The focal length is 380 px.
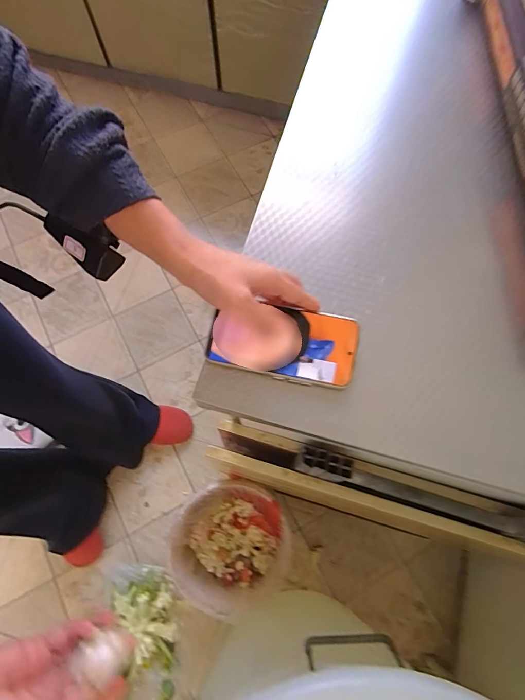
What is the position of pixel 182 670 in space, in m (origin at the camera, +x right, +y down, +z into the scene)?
(-0.190, 0.764, 0.897)

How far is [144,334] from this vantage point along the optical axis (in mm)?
1204

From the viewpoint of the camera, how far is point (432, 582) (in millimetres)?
1049

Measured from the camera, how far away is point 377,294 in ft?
1.413

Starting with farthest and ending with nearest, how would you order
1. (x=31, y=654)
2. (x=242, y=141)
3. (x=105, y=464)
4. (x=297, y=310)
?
1. (x=242, y=141)
2. (x=105, y=464)
3. (x=297, y=310)
4. (x=31, y=654)

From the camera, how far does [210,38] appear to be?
1.197 metres

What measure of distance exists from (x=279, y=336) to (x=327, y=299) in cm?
8.1

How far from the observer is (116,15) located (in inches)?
47.98

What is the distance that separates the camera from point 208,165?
141.3cm

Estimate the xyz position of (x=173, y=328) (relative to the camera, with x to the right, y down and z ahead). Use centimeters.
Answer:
(-28.5, -6.8, 119.9)

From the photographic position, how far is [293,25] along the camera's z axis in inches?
43.14

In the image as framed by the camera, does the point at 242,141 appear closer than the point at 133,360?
No

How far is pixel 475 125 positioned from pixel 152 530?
1.128m

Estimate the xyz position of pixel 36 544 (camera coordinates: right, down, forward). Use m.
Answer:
(-0.631, 0.543, 1.051)

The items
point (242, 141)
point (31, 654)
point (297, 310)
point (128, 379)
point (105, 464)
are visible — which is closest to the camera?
point (31, 654)

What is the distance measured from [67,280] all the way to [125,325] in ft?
0.887

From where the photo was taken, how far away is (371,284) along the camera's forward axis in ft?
1.424

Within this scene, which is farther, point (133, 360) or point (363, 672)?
point (133, 360)

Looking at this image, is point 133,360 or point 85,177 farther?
point 133,360

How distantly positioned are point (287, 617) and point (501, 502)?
2.053 feet

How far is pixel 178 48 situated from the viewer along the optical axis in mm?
1238

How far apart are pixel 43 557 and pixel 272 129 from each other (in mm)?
1593

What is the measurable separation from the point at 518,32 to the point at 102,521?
131.0cm
